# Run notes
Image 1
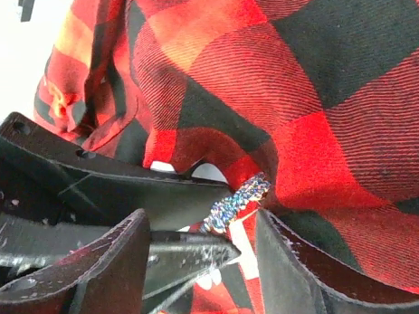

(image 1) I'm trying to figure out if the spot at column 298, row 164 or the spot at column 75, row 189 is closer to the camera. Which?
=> spot at column 298, row 164
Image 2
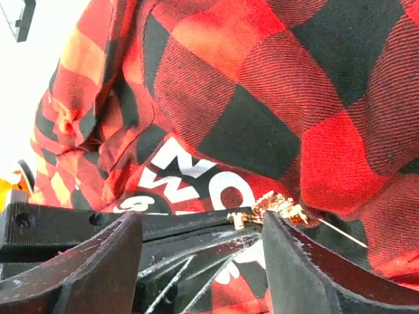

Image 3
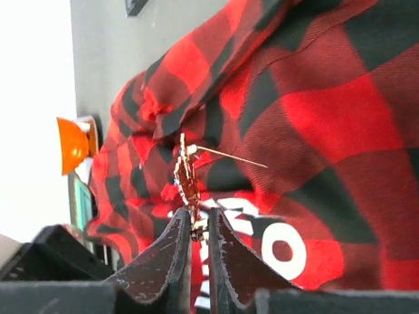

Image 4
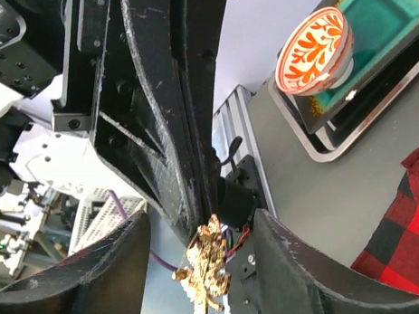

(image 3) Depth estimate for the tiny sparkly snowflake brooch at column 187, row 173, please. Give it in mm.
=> 134
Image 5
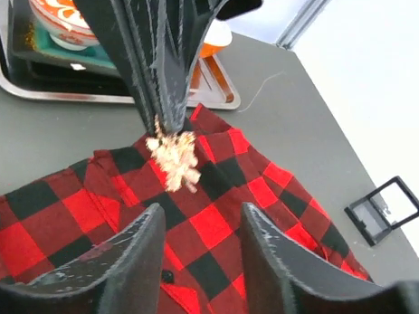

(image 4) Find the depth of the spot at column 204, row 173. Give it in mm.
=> 147
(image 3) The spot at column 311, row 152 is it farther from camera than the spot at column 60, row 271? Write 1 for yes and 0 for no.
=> 0
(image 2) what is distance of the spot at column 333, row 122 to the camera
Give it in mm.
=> 124
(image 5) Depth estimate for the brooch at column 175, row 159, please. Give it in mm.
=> 161
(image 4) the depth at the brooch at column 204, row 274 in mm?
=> 130
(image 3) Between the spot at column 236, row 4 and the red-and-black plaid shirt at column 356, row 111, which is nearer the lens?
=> red-and-black plaid shirt at column 356, row 111
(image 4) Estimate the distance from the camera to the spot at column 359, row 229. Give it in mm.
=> 357
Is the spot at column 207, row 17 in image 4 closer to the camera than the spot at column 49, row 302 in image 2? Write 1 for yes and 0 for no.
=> 0
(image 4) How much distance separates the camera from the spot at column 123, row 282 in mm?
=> 104
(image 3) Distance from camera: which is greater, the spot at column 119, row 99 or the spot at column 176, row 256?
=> spot at column 119, row 99
